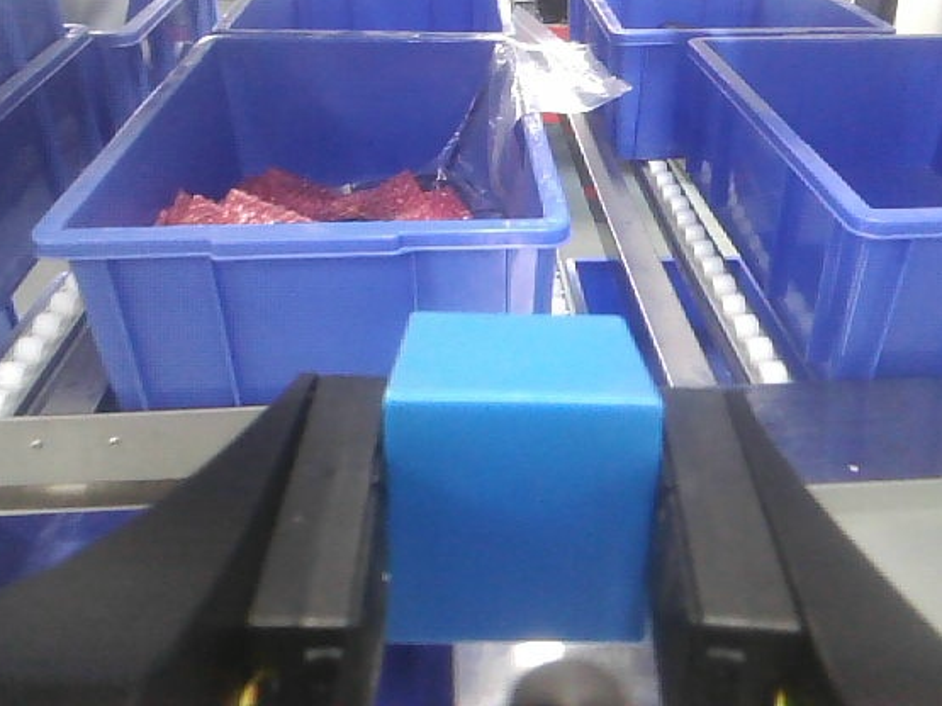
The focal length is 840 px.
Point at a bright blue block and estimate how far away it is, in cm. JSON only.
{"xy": [523, 477], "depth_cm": 10.4}
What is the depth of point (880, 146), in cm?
101.7
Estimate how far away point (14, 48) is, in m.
0.789
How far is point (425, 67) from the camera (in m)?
0.951
